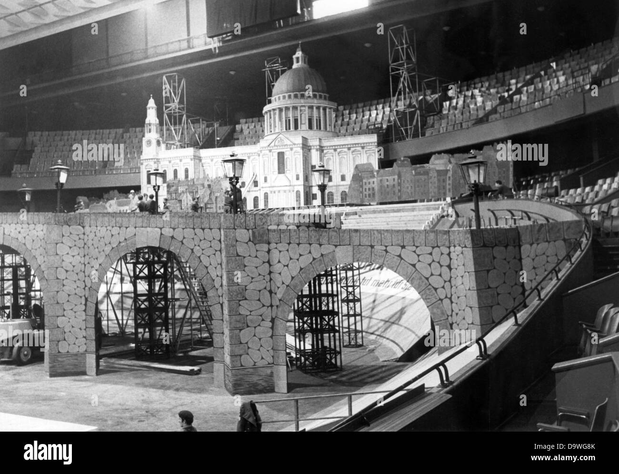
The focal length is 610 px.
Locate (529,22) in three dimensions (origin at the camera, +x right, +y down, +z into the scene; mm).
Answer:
(6931, -6774, 19172)

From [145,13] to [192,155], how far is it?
10243 mm

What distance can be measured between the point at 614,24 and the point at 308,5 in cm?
1054

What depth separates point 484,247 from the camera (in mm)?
9695

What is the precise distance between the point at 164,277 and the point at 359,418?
10.5 m

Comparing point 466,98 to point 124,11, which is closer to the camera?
point 124,11

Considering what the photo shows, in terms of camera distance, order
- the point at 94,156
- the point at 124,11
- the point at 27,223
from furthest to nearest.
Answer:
the point at 94,156, the point at 27,223, the point at 124,11

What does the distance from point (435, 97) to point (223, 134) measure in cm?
1119

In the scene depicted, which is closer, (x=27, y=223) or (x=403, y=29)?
(x=27, y=223)

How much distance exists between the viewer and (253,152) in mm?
28234

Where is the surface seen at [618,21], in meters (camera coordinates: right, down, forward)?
(3.99, -2.78, 7.84)

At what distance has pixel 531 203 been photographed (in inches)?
570

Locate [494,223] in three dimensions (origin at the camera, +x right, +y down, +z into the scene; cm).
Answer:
(499, -37, 1644)

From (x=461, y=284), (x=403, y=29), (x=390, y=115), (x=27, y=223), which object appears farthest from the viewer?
(x=390, y=115)

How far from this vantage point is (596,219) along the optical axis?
453 inches

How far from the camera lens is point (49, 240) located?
49.3ft

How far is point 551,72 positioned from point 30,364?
18957 millimetres

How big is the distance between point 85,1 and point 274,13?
37.8 ft

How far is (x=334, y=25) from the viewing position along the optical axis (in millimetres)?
22984

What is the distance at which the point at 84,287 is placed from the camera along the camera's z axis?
49.2 feet

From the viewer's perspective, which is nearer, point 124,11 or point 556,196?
point 124,11

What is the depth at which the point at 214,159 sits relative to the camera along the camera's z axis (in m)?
28.8

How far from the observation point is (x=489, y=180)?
740 inches
